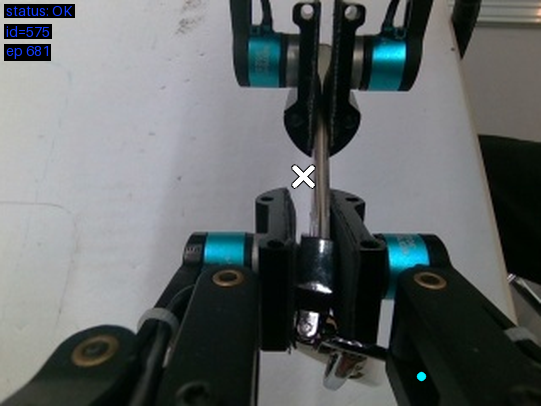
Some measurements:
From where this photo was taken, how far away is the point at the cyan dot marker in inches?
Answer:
About 2.6 inches
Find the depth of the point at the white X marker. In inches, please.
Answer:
About 9.7 inches
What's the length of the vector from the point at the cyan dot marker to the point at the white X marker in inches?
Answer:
About 7.3 inches
